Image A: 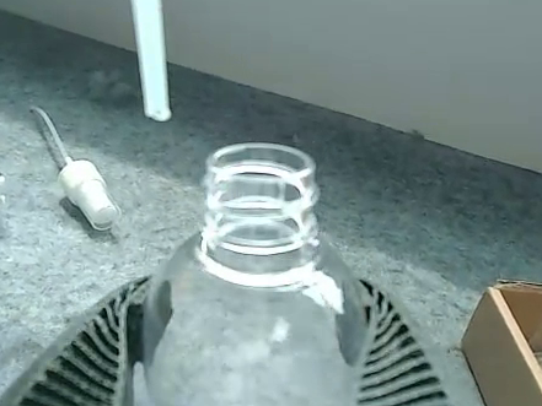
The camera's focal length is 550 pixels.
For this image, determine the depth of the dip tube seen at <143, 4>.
about 7.2 cm

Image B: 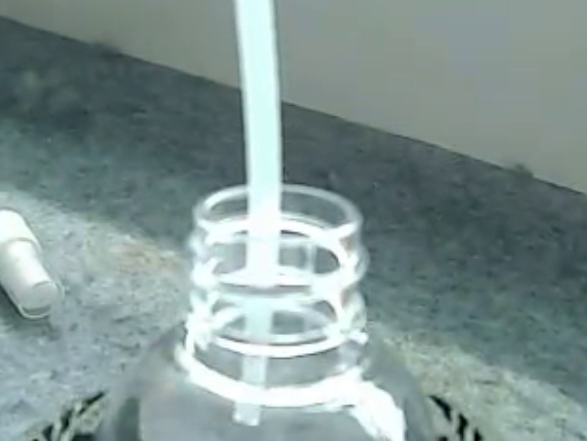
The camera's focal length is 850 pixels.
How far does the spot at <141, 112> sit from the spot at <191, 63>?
about 6.6 cm

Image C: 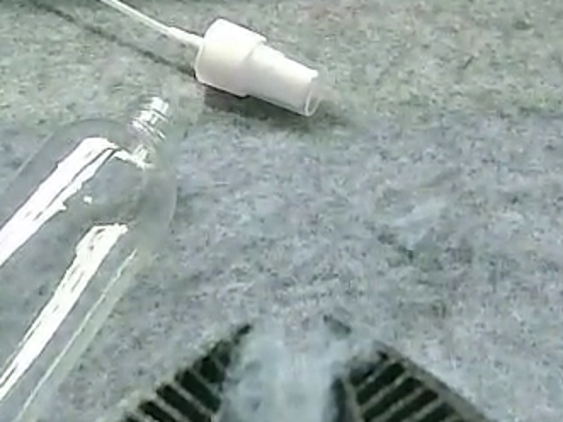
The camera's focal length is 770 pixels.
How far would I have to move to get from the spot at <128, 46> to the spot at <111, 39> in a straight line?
about 0.8 cm

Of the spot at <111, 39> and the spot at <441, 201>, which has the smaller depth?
the spot at <441, 201>

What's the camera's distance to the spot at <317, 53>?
about 29.2 cm

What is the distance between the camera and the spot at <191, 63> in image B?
about 51.1 cm

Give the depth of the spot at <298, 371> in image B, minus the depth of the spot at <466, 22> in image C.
-21.0 cm

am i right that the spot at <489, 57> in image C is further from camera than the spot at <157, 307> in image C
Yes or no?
yes

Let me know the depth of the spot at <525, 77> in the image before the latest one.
about 45.2 cm

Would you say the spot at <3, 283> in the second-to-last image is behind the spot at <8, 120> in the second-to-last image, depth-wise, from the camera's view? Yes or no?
no

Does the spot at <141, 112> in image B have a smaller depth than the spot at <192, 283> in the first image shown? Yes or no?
no

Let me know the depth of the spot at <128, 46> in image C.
about 29.2 cm

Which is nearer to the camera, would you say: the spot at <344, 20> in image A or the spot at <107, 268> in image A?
the spot at <107, 268> in image A

